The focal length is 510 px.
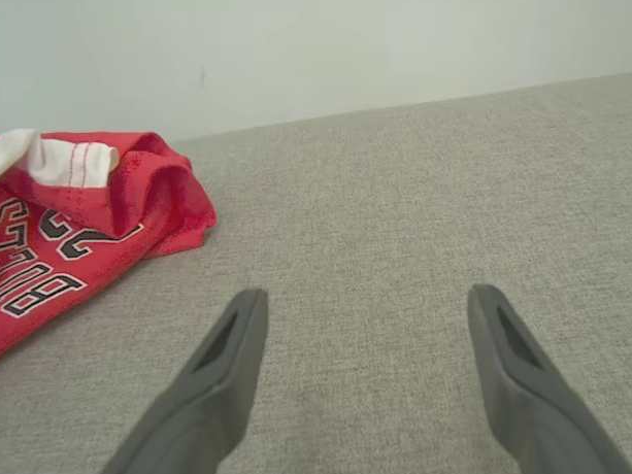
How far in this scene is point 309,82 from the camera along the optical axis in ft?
1.798

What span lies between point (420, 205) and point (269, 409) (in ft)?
0.404

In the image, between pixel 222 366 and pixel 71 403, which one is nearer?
pixel 222 366

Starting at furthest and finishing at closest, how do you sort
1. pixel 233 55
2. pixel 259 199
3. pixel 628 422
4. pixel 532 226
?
pixel 233 55, pixel 259 199, pixel 532 226, pixel 628 422

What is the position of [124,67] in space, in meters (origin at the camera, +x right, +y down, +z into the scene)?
(-0.190, -0.169, 0.555)

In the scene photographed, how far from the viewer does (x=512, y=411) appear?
77mm

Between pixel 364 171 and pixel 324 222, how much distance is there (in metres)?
0.053

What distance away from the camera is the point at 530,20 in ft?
1.638

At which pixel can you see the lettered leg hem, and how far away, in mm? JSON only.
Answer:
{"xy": [66, 190], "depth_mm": 223}

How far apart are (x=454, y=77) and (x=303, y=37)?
15.8 centimetres

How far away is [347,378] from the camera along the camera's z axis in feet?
0.531

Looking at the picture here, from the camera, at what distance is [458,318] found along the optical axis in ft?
0.570

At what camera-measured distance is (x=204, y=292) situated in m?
0.214

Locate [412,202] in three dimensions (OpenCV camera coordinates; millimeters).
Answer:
(47, -17, 242)

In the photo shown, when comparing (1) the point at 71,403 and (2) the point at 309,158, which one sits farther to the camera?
(2) the point at 309,158

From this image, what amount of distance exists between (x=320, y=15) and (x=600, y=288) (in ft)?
1.398

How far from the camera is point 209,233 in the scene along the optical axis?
25.2cm

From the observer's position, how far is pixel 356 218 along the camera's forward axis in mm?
238
